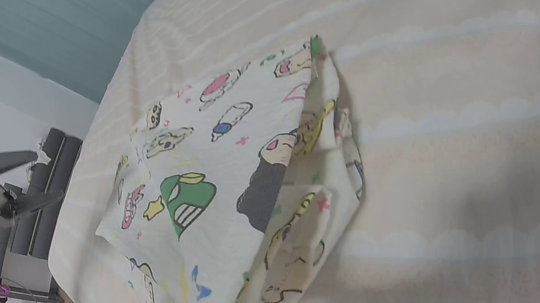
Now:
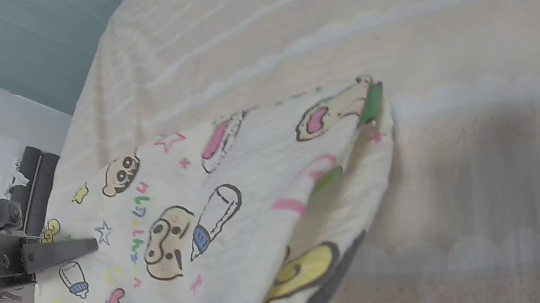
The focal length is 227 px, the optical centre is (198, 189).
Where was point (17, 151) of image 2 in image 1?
[42, 132]
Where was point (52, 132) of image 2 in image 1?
[79, 116]
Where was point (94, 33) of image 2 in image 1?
[128, 27]
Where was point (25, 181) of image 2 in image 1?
[47, 160]
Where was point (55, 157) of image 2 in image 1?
[78, 140]
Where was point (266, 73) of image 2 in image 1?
[265, 45]
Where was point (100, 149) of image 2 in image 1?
[134, 112]
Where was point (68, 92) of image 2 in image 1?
[97, 80]
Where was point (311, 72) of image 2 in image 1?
[293, 41]
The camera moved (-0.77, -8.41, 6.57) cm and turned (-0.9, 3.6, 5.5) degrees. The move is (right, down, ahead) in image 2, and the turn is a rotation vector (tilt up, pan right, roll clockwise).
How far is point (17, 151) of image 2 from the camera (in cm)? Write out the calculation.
Same point in image 1: (42, 132)
Lens distortion: too large to triangulate
Depth by eye ≈ 170.1 cm
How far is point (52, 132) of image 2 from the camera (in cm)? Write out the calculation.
Same point in image 1: (79, 116)
Lens distortion: too large to triangulate
Depth by eye ≈ 190.1 cm
